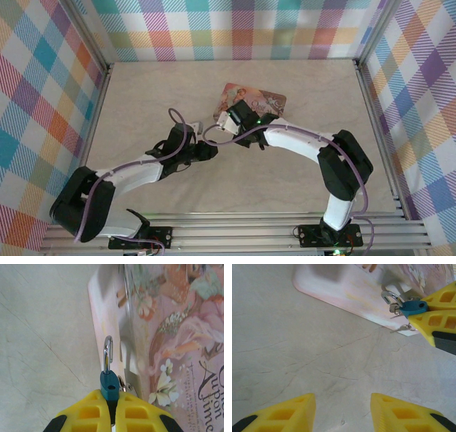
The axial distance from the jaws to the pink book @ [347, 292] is 0.098 m.
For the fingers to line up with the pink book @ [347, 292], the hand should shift 0.006 m to the right.
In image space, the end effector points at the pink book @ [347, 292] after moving up.
